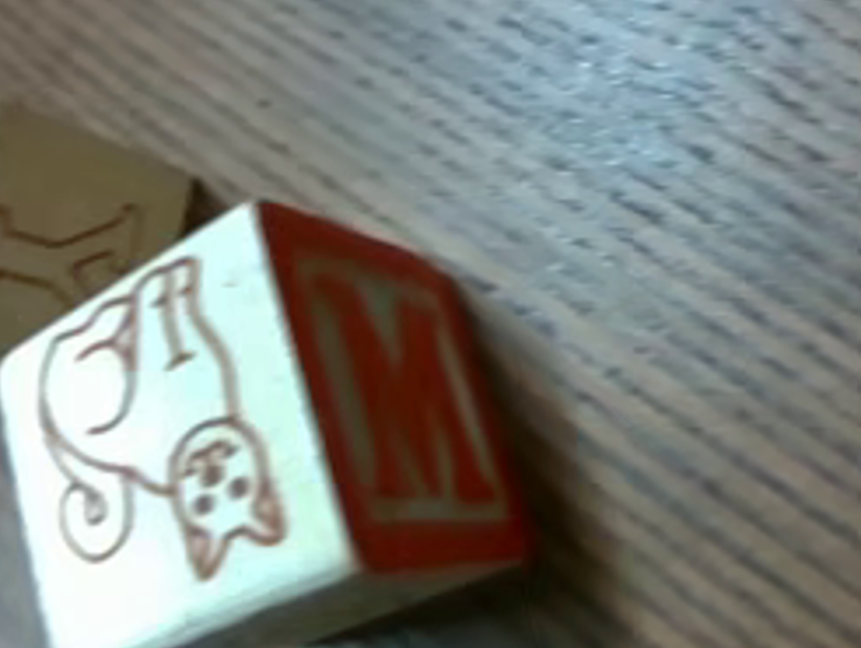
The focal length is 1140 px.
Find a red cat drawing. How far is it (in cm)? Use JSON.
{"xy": [148, 436], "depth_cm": 8.8}
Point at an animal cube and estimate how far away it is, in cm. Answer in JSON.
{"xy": [264, 492], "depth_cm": 8.2}
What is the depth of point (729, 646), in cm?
9.3
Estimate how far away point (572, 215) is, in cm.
10.4
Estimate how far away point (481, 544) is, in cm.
9.4
